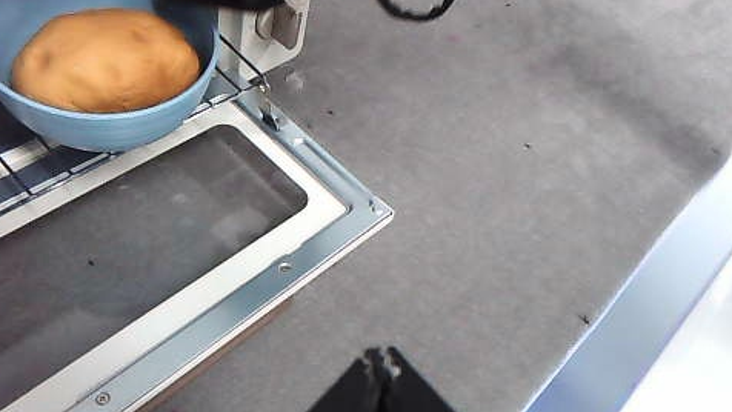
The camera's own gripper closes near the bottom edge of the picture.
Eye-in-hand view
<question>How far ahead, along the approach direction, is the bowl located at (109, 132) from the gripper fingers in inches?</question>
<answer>10.1 inches</answer>
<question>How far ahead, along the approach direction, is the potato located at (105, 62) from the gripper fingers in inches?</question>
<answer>10.8 inches</answer>
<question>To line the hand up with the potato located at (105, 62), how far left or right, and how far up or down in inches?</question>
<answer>5.8 inches to the left; 1.0 inches up</answer>
